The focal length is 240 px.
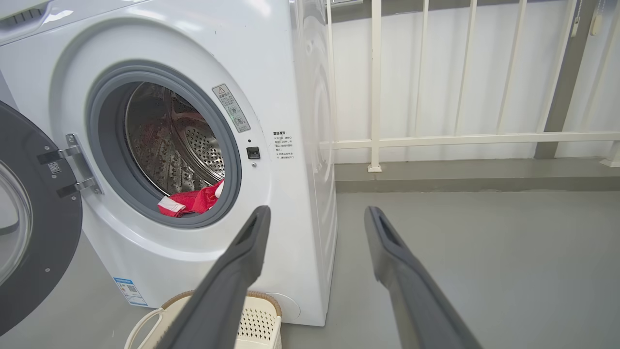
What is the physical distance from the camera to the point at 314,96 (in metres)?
0.474

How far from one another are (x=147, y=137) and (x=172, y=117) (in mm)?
138

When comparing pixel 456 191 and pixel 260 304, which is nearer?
pixel 260 304

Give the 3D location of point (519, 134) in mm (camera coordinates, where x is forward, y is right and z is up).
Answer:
(1133, 1027, 284)

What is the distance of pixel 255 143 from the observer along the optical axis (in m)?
0.424

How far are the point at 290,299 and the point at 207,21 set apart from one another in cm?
56.4

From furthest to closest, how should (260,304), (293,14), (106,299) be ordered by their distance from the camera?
(106,299) > (260,304) > (293,14)

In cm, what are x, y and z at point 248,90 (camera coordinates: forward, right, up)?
(36.9, -9.6, 15.9)

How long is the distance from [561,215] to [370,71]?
3.484 ft

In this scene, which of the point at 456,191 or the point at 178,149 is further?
the point at 456,191

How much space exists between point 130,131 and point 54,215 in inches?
9.59

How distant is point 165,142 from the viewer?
80.5 cm

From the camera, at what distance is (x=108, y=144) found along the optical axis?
508 millimetres

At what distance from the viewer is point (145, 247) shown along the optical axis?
1.890 feet

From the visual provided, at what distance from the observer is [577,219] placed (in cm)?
89.0

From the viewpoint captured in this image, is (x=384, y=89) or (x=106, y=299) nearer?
(x=106, y=299)

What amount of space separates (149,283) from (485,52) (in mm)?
1611

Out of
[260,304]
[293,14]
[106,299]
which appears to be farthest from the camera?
[106,299]

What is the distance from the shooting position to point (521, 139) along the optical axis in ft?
3.728

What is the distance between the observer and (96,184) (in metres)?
0.533

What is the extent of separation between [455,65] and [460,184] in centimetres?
58.1

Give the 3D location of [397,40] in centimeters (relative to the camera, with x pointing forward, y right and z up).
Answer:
(114.5, 42.6, 74.1)

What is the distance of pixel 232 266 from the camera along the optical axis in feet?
0.245
